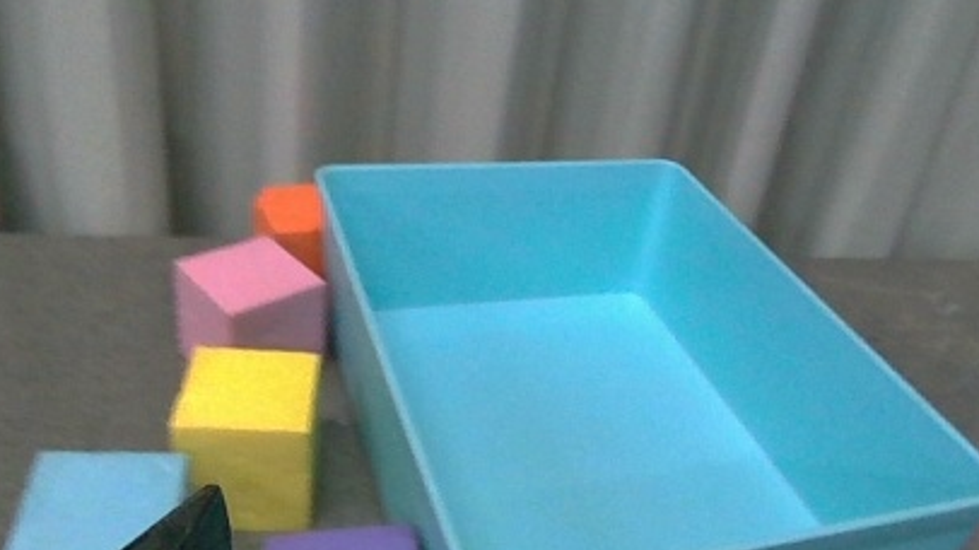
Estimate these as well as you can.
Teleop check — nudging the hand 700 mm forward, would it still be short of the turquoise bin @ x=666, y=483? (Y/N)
N
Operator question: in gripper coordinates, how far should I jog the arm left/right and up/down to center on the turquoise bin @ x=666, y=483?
6.6 cm to the right; 27.6 cm down
